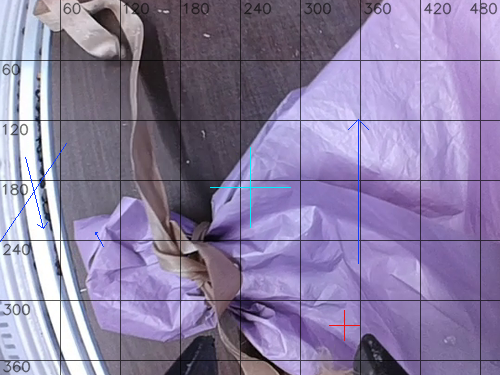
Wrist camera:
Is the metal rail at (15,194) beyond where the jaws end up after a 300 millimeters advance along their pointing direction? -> No.
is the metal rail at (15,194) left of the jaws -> Yes.
